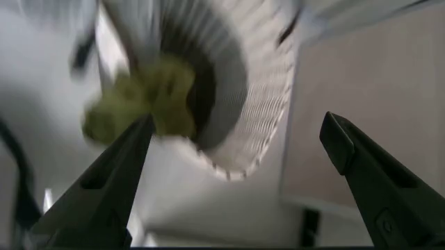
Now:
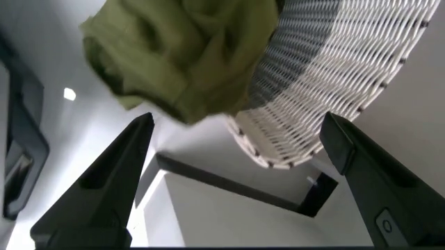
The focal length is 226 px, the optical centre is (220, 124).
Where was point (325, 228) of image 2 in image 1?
out of view
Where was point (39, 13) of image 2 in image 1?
[26, 110]
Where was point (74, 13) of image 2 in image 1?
[56, 105]
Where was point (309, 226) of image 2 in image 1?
out of view
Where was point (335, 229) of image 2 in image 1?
out of view
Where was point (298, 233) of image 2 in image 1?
out of view
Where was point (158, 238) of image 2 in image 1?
out of view
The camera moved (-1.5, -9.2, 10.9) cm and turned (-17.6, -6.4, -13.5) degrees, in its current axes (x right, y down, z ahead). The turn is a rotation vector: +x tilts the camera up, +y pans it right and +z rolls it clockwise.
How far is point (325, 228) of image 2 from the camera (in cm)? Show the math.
Match in image 1: out of view, so can't triangulate
Depth ≈ 97.3 cm
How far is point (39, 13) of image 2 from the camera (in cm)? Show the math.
Match in image 1: (26, 110)
Lens distortion: small
With the camera's turn undone = (26, 110) rotated by (17.6, 6.4, 13.5) degrees = (67, -3)
Shift in x = 67 - 39 = 28 px
Pixels from centre = 67 - 220 = -153 px
Depth = (focal length * move right - pixels from centre * move ahead) / shift = (226 * (-1.5) - (-153) * 10.9) / 28 = (-339 - (-1667.7)) / 28 = 1328.7 / 28 = 47.5 cm
